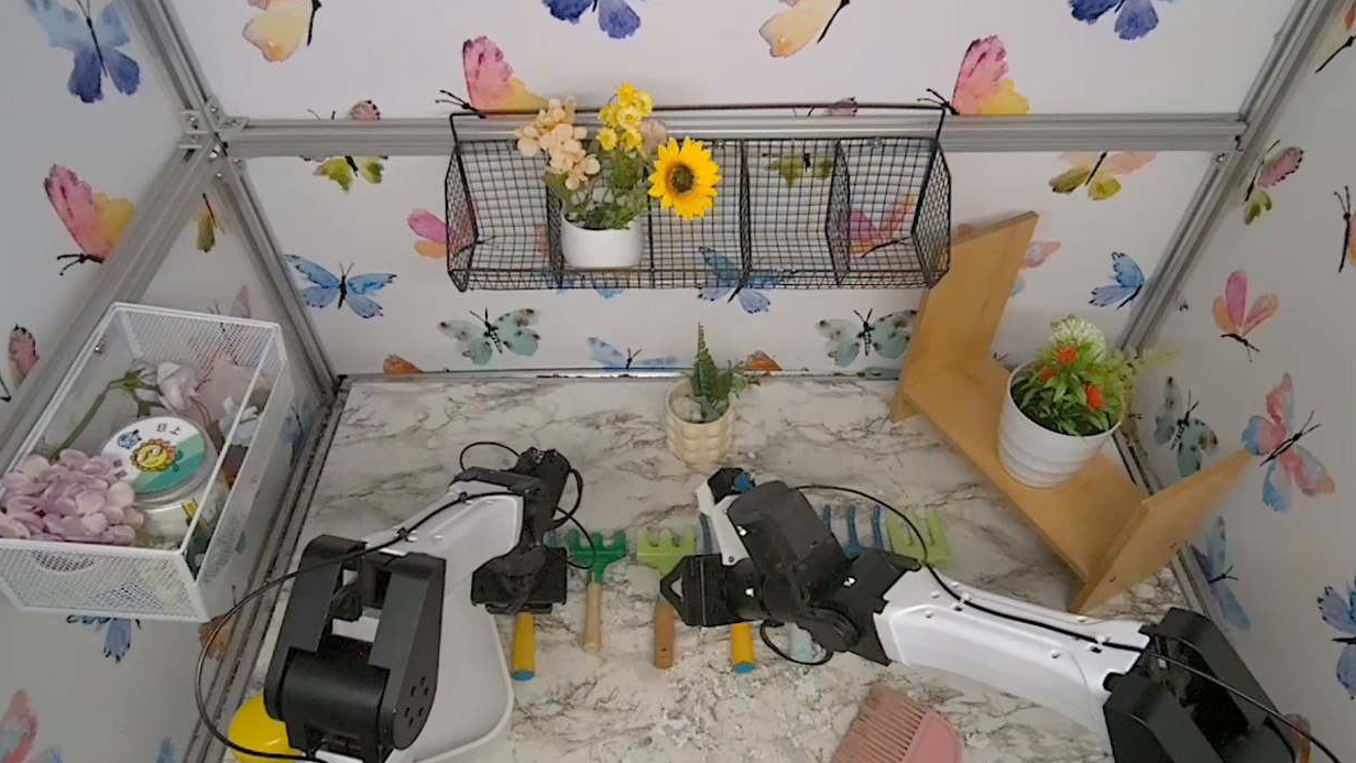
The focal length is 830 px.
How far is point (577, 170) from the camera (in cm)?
85.4
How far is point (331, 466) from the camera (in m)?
1.14
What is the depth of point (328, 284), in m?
1.14
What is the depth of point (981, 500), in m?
1.10
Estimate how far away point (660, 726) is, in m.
0.91
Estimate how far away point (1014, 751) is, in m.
0.89
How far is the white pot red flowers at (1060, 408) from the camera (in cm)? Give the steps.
Opposite edges: (1013, 476), (1106, 340)
Physical size ≈ 18.3 cm
Apparent size = sqrt((1106 - 1013)^2 + (476 - 340)^2) = 165 px
Depth = focal length * physical size / apparent size = 830 * 18.3 / 165 = 92.1 cm
